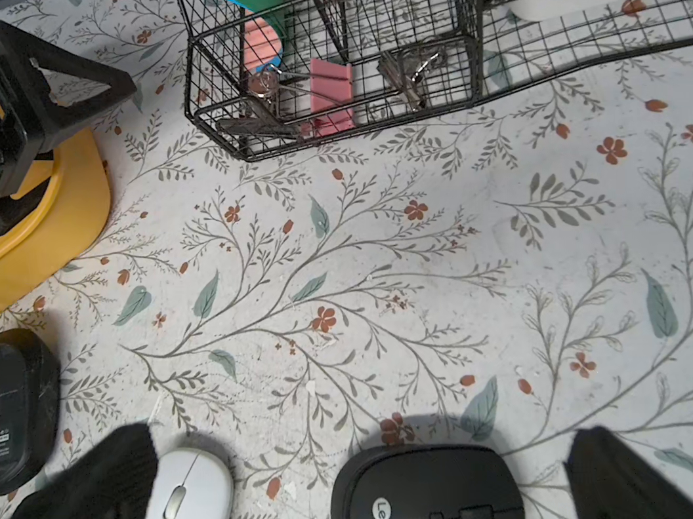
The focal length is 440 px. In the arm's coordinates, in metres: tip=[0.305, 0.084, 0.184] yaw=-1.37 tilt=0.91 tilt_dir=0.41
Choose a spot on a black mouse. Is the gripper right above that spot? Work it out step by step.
Black mouse: at (424, 516)
Going straight down, the gripper lands at: (447, 425)
Offset right in the picture ≈ -0.011 m
Offset up in the picture ≈ -0.038 m
Picture right, in the arm's axes = (cos(yaw), sin(yaw)) = (cos(-1.37), sin(-1.37)) = (0.199, -0.980)
Picture up, in the arm's axes = (-sin(yaw), cos(yaw)) = (0.980, 0.199)
Move = offset right × picture right + offset up × picture up = -0.011 × (0.199, -0.980) + (-0.038) × (0.980, 0.199) = (-0.039, 0.003) m
New position = tip + move = (0.305, 0.084) + (-0.039, 0.003) = (0.266, 0.087) m
Distance to move = √((-0.039)² + 0.003²) = 0.039 m
Lined up (within 0.02 m)? 0.039 ≥ 0.02, so no
